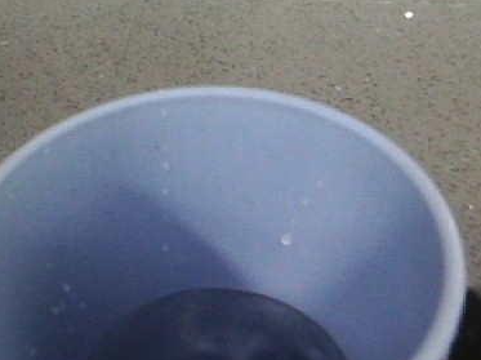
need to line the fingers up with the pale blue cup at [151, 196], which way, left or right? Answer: For the pale blue cup at [151, 196], it's left.
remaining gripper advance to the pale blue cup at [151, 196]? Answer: Roughly 0.03 m ahead of the tips.
